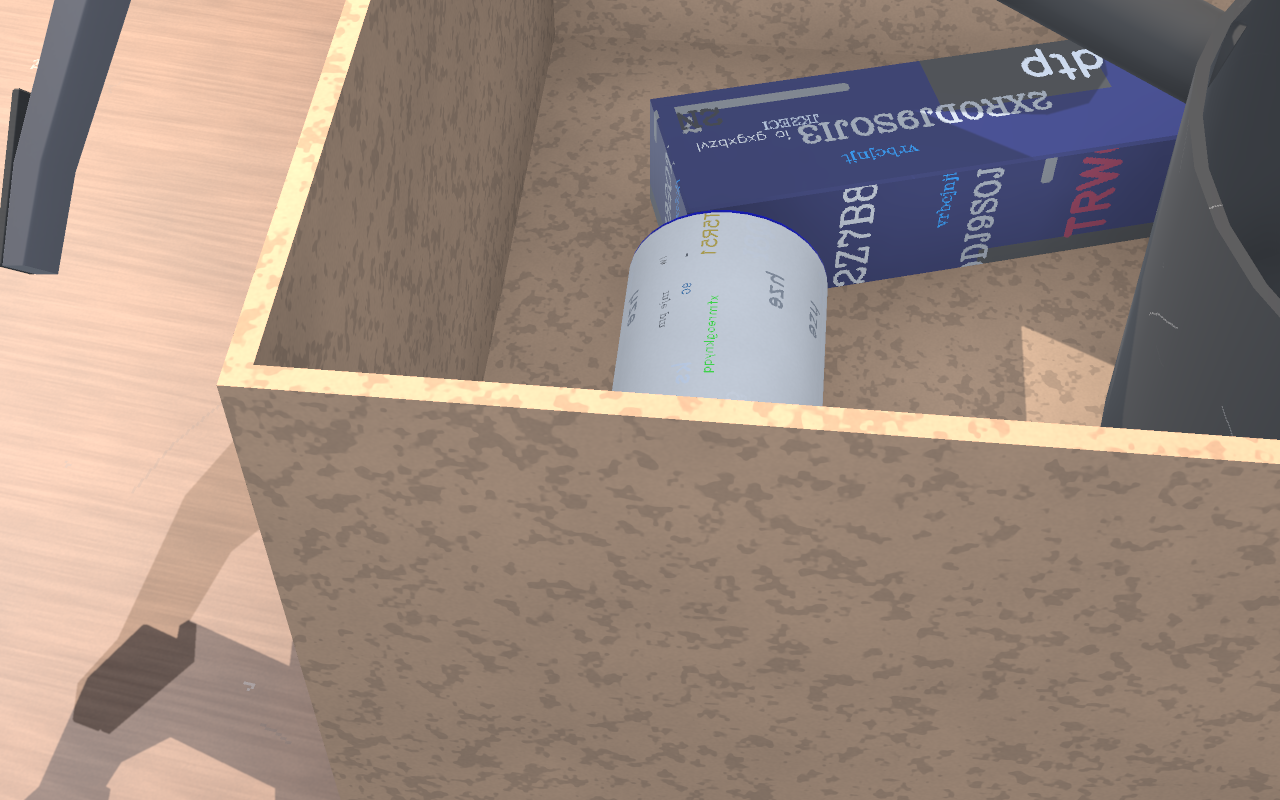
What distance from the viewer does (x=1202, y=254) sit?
359mm

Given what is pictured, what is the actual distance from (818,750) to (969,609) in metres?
0.055

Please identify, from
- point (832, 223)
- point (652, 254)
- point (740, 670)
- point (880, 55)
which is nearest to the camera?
point (740, 670)

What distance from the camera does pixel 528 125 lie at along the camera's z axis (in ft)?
1.728

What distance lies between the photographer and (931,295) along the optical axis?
1.626 feet

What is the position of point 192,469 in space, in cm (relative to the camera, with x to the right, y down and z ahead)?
(-11.9, 1.9, 46.1)

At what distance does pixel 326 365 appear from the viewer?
0.993 feet

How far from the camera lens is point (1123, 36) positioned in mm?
397

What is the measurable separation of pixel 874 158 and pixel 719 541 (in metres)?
0.225

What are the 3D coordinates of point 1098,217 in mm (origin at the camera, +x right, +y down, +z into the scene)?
(132, -53, 498)

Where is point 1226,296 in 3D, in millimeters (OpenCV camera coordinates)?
(119, -21, 351)

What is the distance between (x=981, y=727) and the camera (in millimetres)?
310

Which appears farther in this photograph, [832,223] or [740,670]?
[832,223]

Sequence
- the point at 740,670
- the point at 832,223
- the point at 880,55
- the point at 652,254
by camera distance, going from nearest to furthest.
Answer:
the point at 740,670 < the point at 652,254 < the point at 832,223 < the point at 880,55

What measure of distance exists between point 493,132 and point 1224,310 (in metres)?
0.200

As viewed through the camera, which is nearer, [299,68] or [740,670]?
[740,670]

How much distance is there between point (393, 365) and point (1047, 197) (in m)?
0.216

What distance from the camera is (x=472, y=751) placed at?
1.104 ft

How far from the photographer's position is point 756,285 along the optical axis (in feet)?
1.401

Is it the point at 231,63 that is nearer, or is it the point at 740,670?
the point at 740,670

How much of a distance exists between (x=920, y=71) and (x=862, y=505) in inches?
10.36

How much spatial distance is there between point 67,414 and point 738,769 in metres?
0.235

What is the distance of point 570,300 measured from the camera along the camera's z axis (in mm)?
495
